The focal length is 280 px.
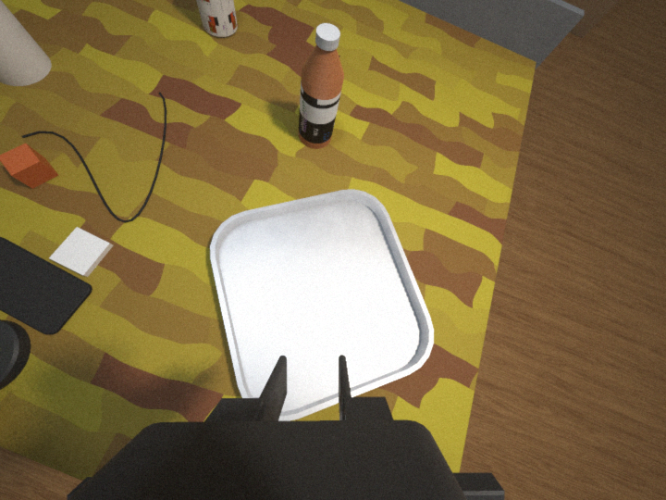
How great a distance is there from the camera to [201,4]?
513mm

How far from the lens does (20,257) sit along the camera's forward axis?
384 millimetres

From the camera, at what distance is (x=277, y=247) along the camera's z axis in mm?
447

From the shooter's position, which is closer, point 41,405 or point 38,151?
point 41,405

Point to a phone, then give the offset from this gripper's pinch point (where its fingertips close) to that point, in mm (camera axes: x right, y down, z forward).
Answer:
[38,290], offset (-379, -10, 232)

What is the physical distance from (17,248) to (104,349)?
186 millimetres

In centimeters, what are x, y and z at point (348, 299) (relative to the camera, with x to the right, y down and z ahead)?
(2.4, 7.6, 43.8)

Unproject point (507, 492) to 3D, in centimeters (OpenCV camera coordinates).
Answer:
(66.1, 91.7, 107.6)

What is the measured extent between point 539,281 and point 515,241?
223 millimetres

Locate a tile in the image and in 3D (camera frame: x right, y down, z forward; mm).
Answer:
(81,252), at (-351, 3, 396)

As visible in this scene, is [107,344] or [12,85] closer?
[107,344]

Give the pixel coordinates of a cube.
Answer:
[28,166]

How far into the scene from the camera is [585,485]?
1125mm

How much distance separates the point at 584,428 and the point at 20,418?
175.4 centimetres

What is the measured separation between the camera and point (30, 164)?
1.296ft

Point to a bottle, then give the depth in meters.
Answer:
[320, 89], 0.397 meters

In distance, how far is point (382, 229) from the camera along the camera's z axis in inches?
19.10

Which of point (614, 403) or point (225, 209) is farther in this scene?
point (614, 403)

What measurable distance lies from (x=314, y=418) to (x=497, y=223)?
1.490 feet

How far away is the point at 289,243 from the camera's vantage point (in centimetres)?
45.2

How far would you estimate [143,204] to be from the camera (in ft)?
1.432

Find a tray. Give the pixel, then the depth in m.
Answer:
(318, 298), 0.432 m
